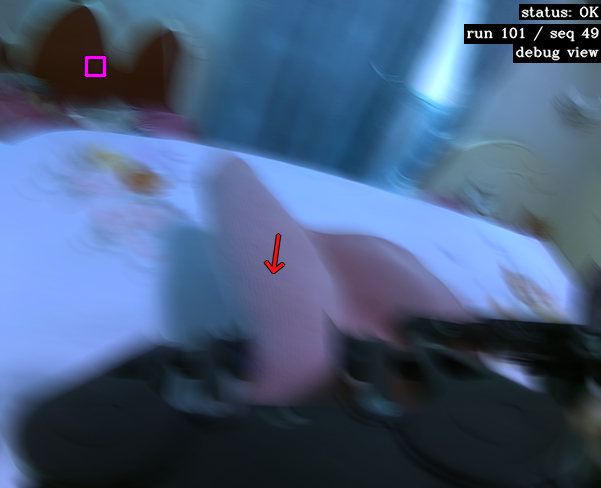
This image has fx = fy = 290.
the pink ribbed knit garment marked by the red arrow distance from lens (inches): 5.1
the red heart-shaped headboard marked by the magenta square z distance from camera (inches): 33.5
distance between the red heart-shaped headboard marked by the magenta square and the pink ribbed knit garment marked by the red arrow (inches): 55.8
